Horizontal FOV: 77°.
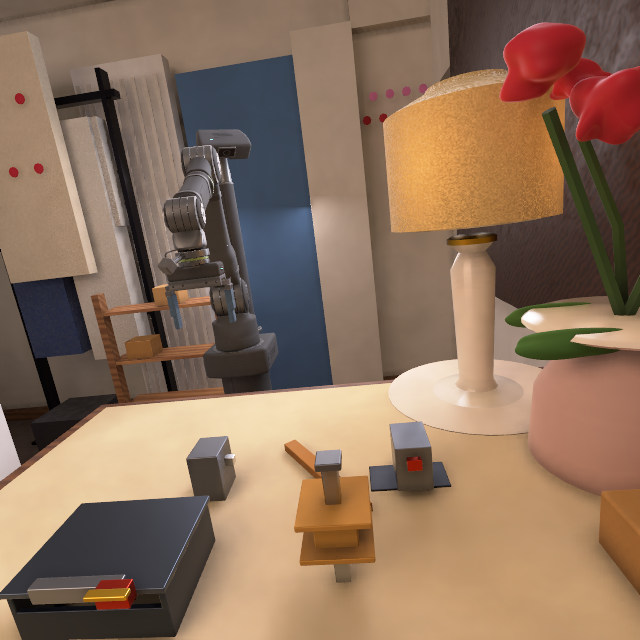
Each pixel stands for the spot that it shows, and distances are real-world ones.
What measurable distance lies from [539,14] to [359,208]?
4.853 feet

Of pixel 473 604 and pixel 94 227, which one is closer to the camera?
pixel 473 604

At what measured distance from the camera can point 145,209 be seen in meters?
2.592

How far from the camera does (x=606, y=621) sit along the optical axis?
17.13 inches

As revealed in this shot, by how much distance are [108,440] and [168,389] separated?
1748 millimetres

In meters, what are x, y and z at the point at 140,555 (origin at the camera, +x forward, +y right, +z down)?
(0.508, -0.227, 0.298)

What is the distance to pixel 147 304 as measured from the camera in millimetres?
2272

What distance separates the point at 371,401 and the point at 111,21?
2.917 meters

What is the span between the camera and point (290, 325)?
276.7 cm

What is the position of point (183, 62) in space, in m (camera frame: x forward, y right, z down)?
(2.530, -0.860, -1.622)

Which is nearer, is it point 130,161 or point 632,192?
point 632,192

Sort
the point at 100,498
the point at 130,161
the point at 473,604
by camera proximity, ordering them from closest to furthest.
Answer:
the point at 473,604
the point at 100,498
the point at 130,161

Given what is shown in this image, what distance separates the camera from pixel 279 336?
9.160 ft

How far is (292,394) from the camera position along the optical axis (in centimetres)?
112.4

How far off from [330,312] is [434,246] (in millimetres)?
829

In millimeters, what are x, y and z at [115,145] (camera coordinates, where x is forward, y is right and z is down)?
(2305, -1174, -1002)

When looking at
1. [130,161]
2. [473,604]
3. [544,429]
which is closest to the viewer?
[473,604]

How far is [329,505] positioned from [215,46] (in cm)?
285.7

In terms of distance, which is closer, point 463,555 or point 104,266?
point 463,555

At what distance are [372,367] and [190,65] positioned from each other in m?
2.270

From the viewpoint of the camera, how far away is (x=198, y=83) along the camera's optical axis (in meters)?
2.434

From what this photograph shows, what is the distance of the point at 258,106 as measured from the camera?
8.013ft

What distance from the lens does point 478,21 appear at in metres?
1.500
